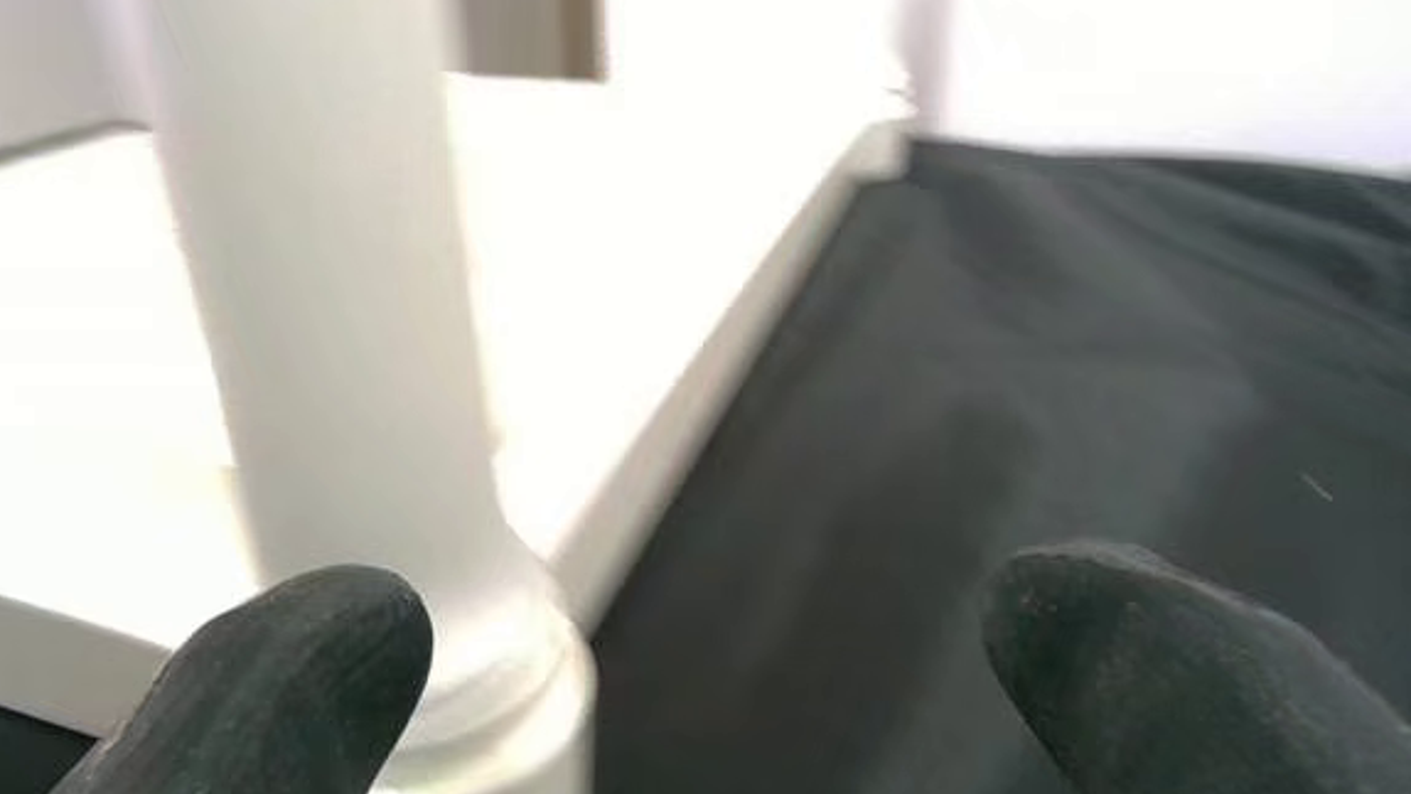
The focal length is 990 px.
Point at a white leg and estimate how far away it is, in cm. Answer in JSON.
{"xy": [293, 25], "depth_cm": 10.5}
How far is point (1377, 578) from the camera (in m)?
0.207
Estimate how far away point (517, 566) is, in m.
0.145
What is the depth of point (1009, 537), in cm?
22.4
